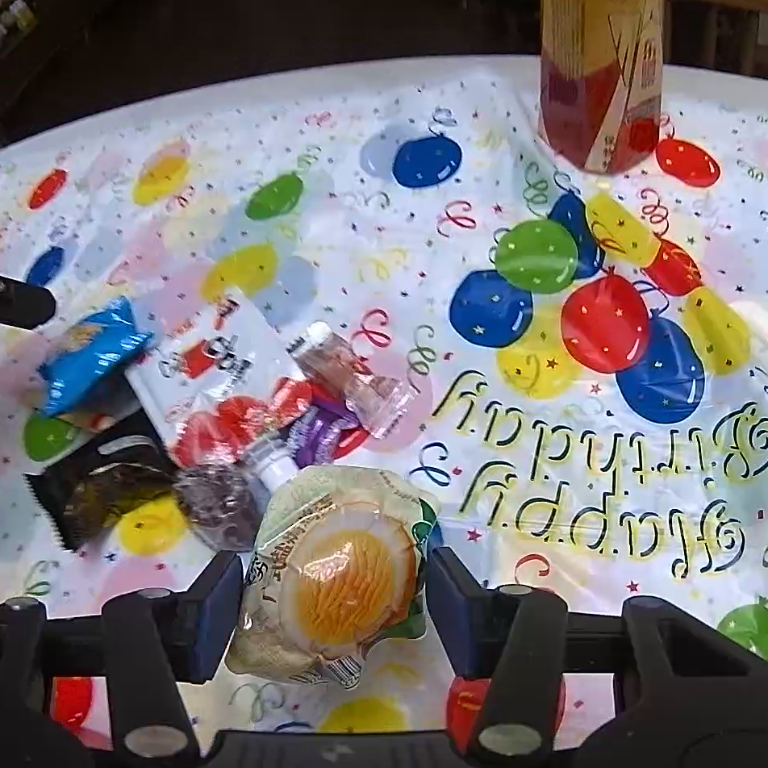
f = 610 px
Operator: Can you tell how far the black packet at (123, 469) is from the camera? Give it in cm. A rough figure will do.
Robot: 26 cm or so.
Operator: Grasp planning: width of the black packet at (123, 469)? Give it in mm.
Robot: roughly 39 mm
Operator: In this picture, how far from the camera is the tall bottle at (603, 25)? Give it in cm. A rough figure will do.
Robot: I'd estimate 22 cm.
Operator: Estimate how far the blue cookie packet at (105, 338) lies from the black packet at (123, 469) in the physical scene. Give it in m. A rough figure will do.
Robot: Estimated: 0.07 m.
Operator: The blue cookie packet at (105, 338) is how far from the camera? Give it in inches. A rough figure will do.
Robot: Around 11 in.
